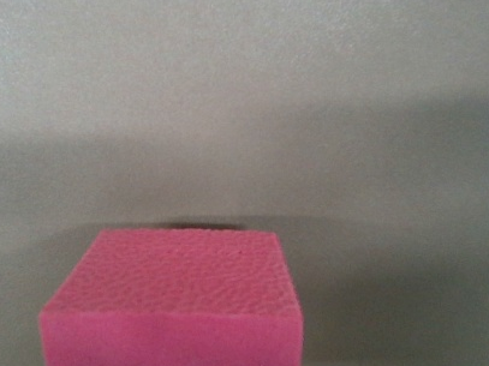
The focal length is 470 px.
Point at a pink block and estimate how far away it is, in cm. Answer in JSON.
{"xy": [172, 328], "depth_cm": 10.4}
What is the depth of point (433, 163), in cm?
18.5
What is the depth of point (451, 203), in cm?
19.0
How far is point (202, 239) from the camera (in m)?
0.147
